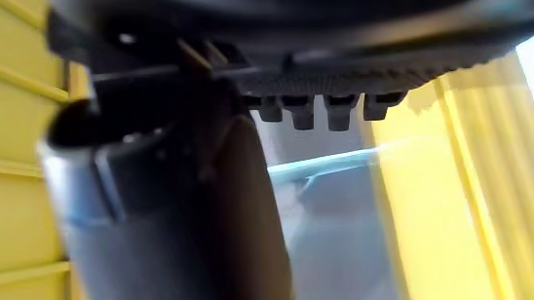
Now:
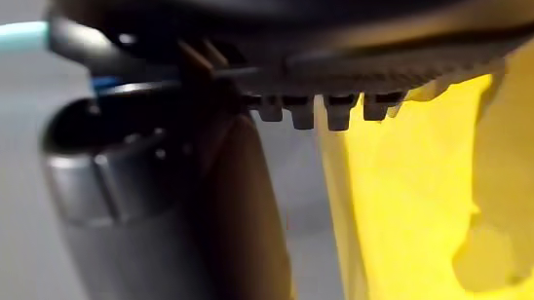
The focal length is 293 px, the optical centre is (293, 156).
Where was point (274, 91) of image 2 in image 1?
on the gripper
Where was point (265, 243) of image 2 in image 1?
on the gripper
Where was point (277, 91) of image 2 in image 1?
on the gripper
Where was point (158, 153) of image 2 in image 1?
on the gripper
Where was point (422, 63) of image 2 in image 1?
on the gripper
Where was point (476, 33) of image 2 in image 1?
on the gripper
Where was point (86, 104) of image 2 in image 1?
on the gripper
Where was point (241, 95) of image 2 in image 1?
on the gripper
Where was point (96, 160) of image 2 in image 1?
on the gripper
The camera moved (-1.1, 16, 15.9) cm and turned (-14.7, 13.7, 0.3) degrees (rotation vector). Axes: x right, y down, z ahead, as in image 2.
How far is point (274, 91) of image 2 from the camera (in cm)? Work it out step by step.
Same point in image 1: it moves with the camera, so can't triangulate
Depth by eye ≈ 7.3 cm
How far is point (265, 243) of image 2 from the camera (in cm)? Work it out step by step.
Same point in image 1: it moves with the camera, so can't triangulate
Depth by eye ≈ 7.0 cm
